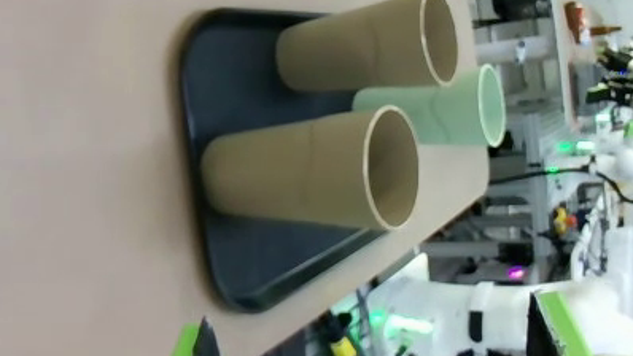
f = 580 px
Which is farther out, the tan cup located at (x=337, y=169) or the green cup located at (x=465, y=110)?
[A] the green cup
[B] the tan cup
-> [A] the green cup
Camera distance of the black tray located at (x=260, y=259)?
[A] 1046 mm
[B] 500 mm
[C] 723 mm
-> [B] 500 mm
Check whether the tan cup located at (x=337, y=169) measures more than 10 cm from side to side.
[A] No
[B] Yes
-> [A] No
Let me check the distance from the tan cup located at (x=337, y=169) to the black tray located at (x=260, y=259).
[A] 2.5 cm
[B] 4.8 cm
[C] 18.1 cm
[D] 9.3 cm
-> [C] 18.1 cm
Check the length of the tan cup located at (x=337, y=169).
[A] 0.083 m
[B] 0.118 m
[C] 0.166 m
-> [C] 0.166 m
